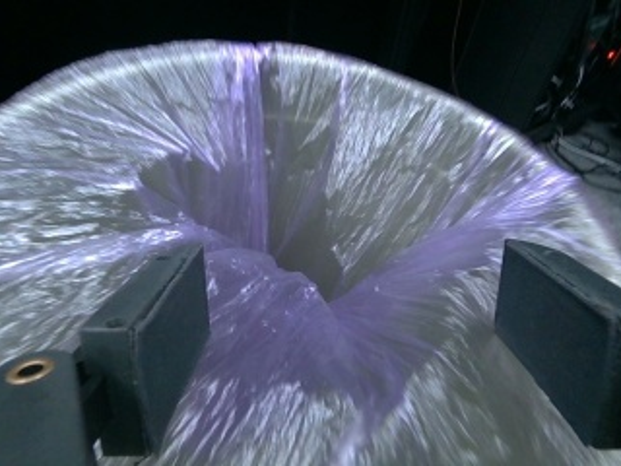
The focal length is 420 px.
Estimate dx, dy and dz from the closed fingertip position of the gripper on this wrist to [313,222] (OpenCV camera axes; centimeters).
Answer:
(-0.9, -1.2, 10.3)

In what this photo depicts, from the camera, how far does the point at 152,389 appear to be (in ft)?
0.23

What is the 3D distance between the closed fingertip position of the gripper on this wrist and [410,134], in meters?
0.10

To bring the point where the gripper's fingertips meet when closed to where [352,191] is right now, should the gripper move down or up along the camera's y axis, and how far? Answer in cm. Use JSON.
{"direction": "up", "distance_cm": 2.7}

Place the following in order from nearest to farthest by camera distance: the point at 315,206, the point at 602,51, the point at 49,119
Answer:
the point at 49,119
the point at 315,206
the point at 602,51

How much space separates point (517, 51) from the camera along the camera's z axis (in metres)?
1.33

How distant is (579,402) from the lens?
0.237 feet

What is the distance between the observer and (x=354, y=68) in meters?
0.20

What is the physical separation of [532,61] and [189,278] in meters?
1.54

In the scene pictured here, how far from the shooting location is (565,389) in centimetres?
7.6

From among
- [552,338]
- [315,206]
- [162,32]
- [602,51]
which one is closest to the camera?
[552,338]

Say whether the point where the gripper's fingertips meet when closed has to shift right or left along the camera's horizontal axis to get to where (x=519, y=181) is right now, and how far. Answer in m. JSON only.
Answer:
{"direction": "right", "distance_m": 0.072}

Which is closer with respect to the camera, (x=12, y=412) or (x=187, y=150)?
(x=12, y=412)

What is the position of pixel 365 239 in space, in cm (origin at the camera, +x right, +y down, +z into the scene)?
(2.7, 0.3, 20.5)

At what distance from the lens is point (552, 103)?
1553 mm

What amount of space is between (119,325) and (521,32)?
153.9 centimetres

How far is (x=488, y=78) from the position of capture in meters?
1.44

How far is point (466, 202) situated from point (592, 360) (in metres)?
0.11

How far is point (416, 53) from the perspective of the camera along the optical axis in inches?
59.45

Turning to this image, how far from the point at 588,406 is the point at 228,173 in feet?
0.54

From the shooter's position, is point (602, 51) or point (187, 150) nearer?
point (187, 150)

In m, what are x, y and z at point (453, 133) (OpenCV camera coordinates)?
(0.061, -0.042, 0.178)

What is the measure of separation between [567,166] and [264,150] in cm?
174.6

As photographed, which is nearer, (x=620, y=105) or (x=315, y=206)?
(x=315, y=206)

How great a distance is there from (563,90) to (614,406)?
5.972 feet

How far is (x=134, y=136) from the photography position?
17.3 centimetres

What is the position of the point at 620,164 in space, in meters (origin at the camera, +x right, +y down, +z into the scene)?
(1.222, -0.272, 1.638)
